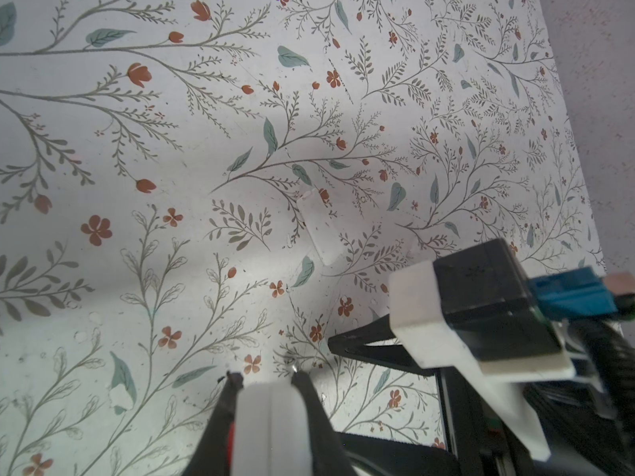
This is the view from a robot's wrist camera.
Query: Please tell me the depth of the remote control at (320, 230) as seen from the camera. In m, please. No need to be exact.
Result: Approx. 0.23m.
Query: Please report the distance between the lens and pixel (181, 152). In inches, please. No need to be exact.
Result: Approx. 7in.
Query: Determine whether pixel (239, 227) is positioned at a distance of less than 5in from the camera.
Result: No.
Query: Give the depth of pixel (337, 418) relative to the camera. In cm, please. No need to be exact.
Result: Approx. 23cm.
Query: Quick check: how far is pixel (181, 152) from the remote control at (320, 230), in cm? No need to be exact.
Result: Approx. 12cm.
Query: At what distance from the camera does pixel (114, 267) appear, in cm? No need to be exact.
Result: Approx. 15cm.
